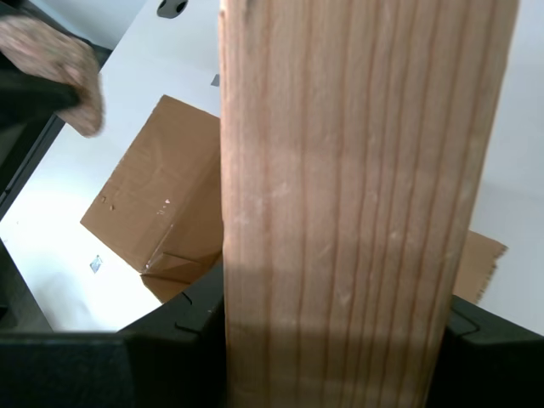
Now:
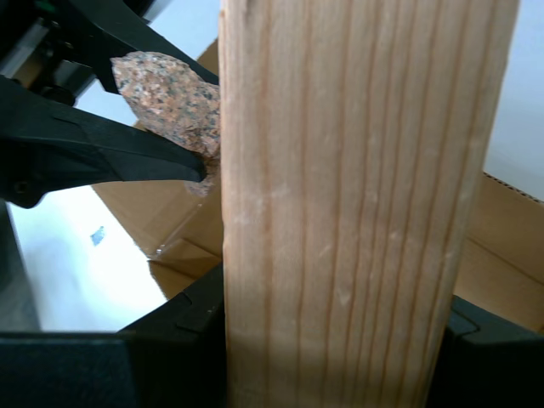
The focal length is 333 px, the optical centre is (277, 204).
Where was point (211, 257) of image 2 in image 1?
[192, 264]
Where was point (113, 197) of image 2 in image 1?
[103, 232]
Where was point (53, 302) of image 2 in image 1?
[68, 327]
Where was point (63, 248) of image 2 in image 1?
[67, 280]
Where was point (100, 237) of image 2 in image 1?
[98, 264]
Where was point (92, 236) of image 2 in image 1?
[91, 265]
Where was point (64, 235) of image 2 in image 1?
[66, 269]
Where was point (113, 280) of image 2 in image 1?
[116, 299]
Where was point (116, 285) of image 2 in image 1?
[119, 302]
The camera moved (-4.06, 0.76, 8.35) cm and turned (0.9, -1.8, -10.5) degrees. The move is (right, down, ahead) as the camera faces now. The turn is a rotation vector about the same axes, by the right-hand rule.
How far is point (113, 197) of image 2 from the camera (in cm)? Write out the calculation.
Same point in image 1: (103, 232)
Lens distortion: small
With the camera's turn undone = (103, 232) rotated by (-0.9, 1.8, 10.5) degrees = (113, 206)
Shift in y = 206 - 197 = 9 px, too small to triangulate
Estimated depth ≈ 24.6 cm
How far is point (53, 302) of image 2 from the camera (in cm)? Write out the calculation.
Same point in image 1: (68, 327)
Lens distortion: small
With the camera's turn undone = (68, 327) rotated by (-0.9, 1.8, 10.5) degrees = (62, 292)
Shift in y = 292 - 302 = -10 px
Pixels from centre = 292 - 204 = 88 px
Depth = (focal length × move down - pixels from centre × move ahead) / shift = (333 × 0.76 - 88 × 8.35) / (-10) = (253.08 - 734.8) / (-10) = -481.72 / (-10) = 48.2 cm
